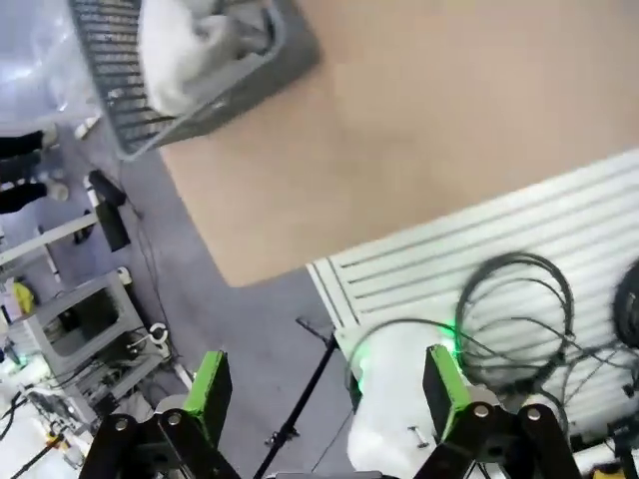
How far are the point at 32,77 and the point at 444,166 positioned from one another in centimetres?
253.7

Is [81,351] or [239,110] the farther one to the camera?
[81,351]

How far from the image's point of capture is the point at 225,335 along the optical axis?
1833mm

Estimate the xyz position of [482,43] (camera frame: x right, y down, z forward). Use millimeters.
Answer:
(165, -197, 296)

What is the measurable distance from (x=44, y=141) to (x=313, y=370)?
220.3 cm

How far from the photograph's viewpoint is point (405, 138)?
0.359 meters

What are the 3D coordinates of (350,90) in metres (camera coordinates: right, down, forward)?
(0.035, -0.159, 0.361)

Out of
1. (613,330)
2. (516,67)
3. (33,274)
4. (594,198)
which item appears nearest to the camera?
(516,67)

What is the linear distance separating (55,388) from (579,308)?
78.78 inches

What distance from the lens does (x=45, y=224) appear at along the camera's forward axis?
7.324ft

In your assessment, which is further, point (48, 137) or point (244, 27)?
point (48, 137)

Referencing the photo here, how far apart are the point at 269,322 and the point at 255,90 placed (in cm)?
146.8

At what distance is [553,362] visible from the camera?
42.9 cm

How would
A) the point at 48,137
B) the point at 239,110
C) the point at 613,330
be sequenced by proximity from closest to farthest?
the point at 239,110 → the point at 613,330 → the point at 48,137

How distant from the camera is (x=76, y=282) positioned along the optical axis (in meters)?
2.254

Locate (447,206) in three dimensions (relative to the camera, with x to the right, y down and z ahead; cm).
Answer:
(13.9, -3.6, 36.8)

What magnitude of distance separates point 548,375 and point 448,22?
0.497 m

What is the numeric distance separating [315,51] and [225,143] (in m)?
0.166

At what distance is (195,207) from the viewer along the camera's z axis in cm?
48.3

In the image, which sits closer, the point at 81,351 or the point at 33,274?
the point at 81,351

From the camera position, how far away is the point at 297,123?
394 mm

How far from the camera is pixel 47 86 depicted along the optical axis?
160.7 centimetres

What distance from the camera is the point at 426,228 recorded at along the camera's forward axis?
1.721ft
